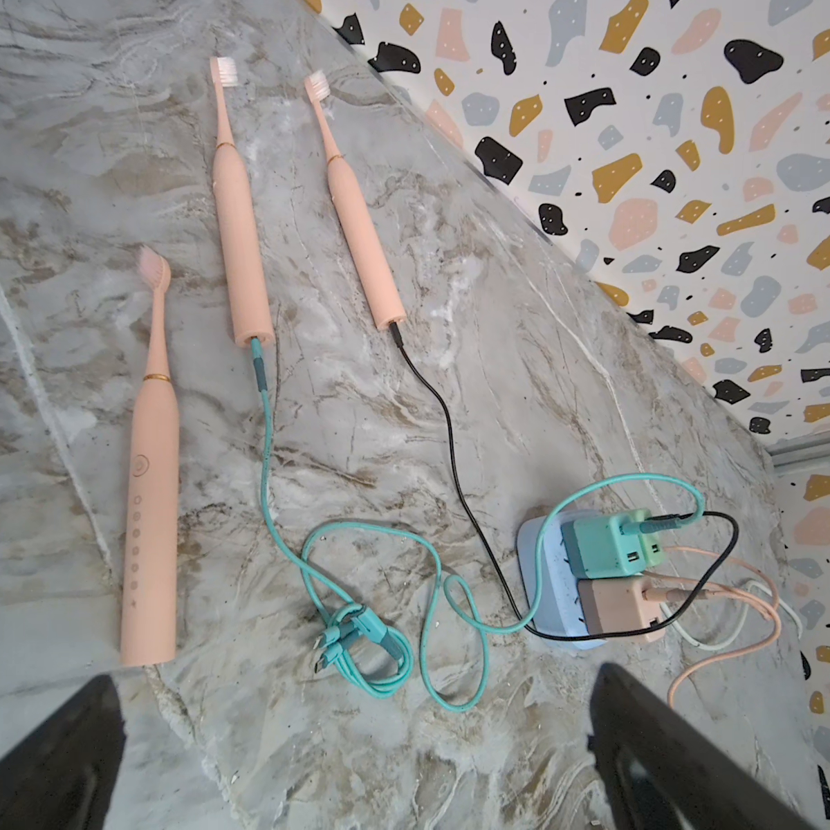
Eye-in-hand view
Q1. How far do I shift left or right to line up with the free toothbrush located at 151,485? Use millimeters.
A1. Left 99 mm.

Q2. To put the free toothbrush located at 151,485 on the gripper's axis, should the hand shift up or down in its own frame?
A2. Down.

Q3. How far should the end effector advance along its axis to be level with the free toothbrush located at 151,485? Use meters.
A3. 0.135 m.

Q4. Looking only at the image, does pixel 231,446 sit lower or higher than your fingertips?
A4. Higher.

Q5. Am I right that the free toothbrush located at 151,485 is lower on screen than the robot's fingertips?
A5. No.

